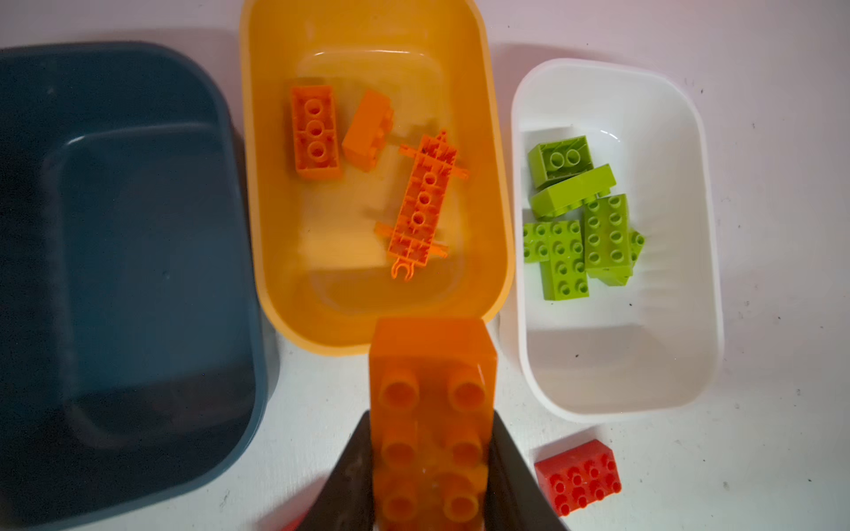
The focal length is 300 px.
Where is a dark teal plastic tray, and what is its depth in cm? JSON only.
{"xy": [138, 275], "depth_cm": 22.1}
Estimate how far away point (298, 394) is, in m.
0.23
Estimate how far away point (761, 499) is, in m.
0.29
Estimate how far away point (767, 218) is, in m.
0.32
